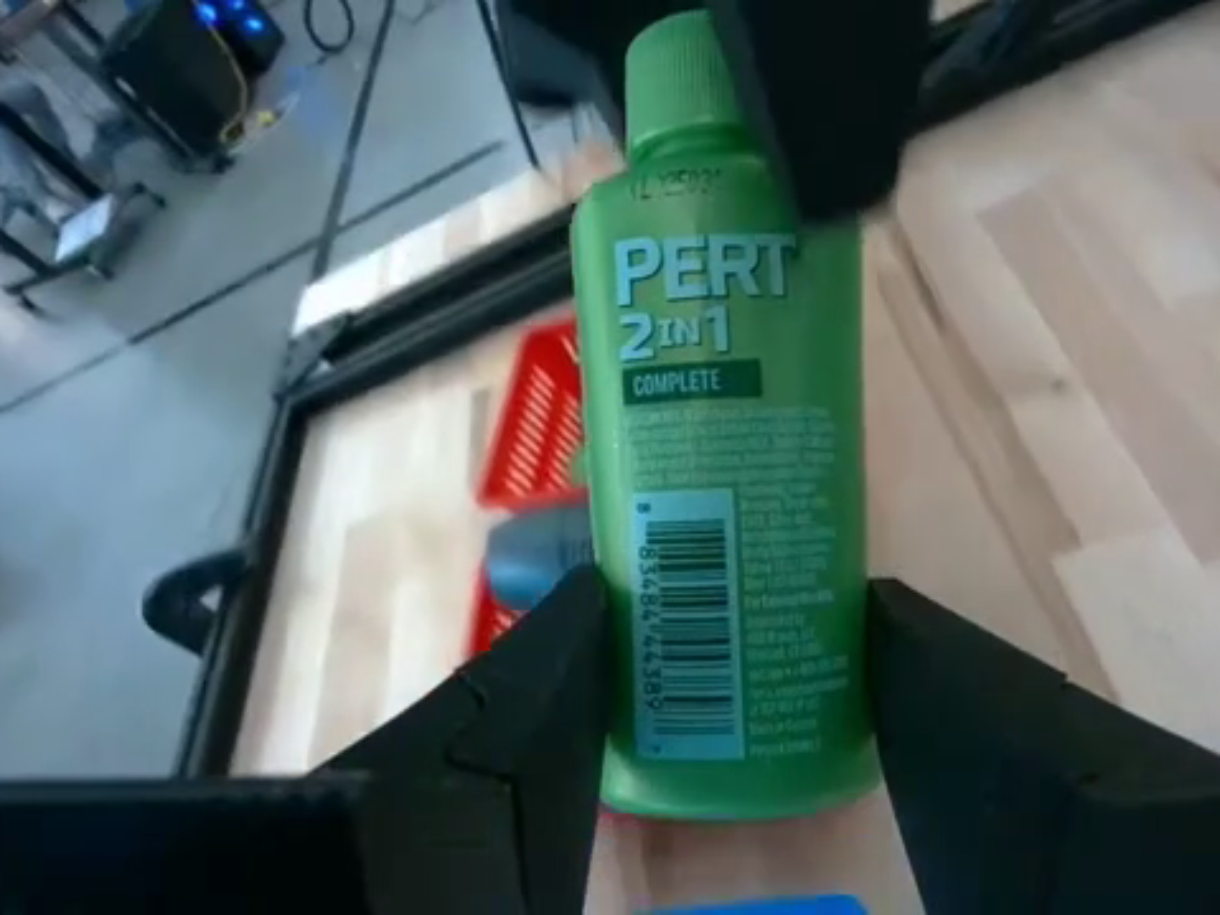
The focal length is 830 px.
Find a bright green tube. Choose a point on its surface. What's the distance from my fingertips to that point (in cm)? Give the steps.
Where the fingertips would meet: at (736, 610), depth ≈ 11.0 cm
Bright green tube: at (718, 484), depth ≈ 9.9 cm
Forward = object depth − fingertip depth = 9.9 − 11.0 = -1.1 cm
Right of the fingertips ≈ -0.3 cm
Down from the fingertips ≈ -1.7 cm
Total distance = √(forward² + right² + down²) = √((-1.1)² + (-0.3)² + (-1.7)²) = 2.0 cm
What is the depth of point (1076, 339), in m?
0.368
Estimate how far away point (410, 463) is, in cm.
51.7
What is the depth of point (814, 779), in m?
0.099
